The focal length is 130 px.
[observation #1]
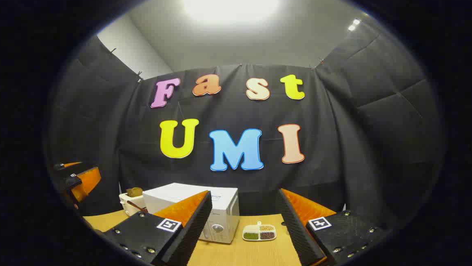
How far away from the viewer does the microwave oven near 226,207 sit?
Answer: about 0.384 m
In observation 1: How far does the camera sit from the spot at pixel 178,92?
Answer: about 1.105 m
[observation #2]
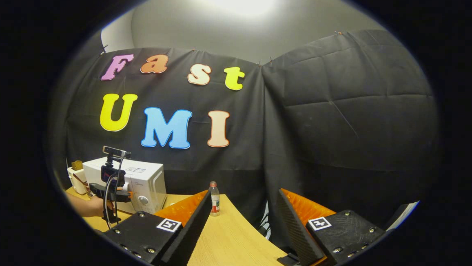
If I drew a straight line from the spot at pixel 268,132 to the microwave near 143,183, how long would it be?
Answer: about 0.867 m
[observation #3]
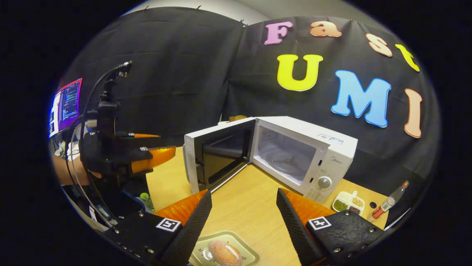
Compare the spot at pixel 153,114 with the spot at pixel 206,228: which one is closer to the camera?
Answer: the spot at pixel 206,228
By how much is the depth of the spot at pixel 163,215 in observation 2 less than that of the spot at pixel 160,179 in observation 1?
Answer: 0.777 m
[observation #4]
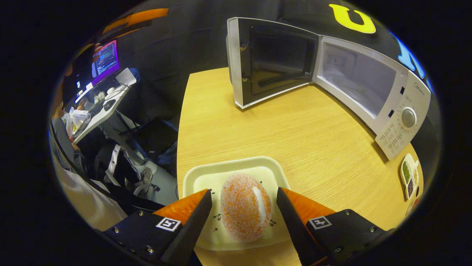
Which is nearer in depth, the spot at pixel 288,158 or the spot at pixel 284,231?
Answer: the spot at pixel 284,231
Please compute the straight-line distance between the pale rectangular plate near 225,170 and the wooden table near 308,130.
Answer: about 0.184 m
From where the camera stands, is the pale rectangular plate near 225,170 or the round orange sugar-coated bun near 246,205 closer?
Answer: the round orange sugar-coated bun
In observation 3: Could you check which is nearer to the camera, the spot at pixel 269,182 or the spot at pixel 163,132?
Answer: the spot at pixel 269,182
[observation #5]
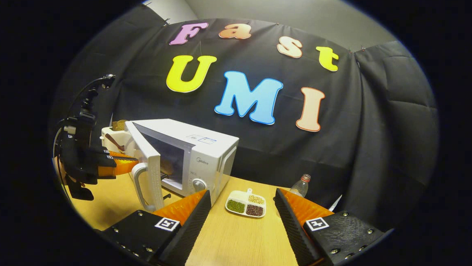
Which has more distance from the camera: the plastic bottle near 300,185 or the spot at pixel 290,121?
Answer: the spot at pixel 290,121
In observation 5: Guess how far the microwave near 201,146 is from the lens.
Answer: about 0.328 m
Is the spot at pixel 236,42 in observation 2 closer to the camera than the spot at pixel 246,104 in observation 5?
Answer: no
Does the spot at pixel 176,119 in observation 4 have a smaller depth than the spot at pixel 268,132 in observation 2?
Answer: no
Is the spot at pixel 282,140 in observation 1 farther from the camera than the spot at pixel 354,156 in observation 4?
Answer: yes
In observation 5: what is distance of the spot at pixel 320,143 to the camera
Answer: about 0.679 m
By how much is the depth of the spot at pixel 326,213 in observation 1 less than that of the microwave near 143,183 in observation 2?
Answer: 0.307 m
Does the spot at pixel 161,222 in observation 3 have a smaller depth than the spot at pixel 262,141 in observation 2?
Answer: yes
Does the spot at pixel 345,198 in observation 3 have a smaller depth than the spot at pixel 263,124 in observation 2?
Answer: yes
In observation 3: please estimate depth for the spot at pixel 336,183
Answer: about 0.266 m
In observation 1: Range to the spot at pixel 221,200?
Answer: about 0.456 m
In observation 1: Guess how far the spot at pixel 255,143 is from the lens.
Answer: about 0.897 m
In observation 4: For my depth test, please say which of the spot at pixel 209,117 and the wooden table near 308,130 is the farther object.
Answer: the spot at pixel 209,117
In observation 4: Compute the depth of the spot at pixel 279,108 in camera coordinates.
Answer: about 0.297 m
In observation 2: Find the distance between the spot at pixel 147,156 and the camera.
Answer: about 0.784 m
